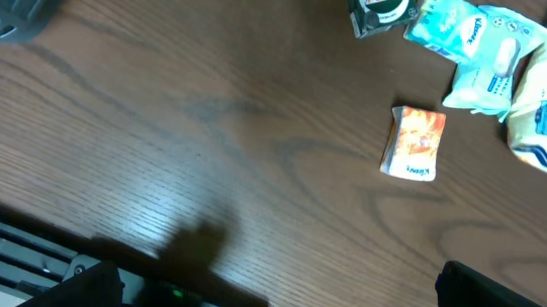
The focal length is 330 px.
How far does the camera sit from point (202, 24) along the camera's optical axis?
33.3 cm

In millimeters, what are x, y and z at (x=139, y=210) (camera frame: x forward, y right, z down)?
(331, -136, 58)

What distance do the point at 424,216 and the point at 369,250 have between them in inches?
2.98

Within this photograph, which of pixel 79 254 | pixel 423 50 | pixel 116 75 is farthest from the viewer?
pixel 423 50

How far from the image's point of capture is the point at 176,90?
331mm

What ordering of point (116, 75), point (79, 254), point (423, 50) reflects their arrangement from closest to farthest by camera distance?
point (79, 254)
point (116, 75)
point (423, 50)

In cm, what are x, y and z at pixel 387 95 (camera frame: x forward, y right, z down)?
(36.3, 12.6, -6.4)

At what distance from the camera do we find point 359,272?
1.199ft

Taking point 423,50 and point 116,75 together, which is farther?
point 423,50

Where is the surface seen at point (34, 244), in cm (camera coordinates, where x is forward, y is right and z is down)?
(30.2, -22.2, 8.5)

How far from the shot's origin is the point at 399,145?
1.098 feet

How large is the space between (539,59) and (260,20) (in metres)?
0.31

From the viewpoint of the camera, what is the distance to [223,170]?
0.34 m

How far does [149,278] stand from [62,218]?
0.11 metres

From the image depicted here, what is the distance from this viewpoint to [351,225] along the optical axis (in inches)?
14.26

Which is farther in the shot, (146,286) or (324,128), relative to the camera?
(324,128)

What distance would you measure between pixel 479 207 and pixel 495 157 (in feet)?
0.21

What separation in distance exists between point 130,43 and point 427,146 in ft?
1.03

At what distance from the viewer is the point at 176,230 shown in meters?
0.34

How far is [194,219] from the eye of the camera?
13.33 inches

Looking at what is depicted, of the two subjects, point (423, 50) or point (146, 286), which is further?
point (423, 50)

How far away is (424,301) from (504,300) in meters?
0.37

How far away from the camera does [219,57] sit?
1.104ft
